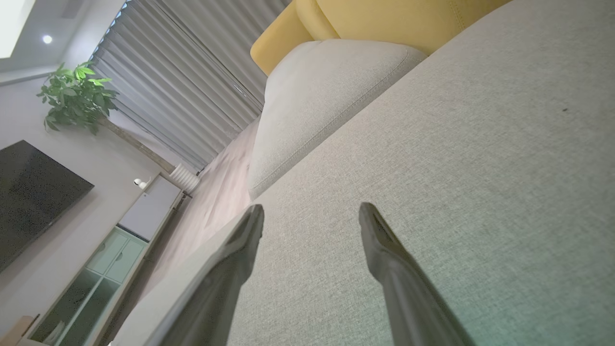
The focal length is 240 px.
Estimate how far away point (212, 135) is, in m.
3.635
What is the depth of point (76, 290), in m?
1.665
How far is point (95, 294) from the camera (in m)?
1.754
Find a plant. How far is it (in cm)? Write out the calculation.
Location: (76, 96)
Opposite edges: (53, 129), (93, 77)
Span in the image = sqrt((93 - 53)^2 + (129 - 77)^2) = 66 px
Actual span: about 70.6 cm
Distance = focal length * actual span / span in the image = 240 * 70.6 / 66 = 256.7 cm
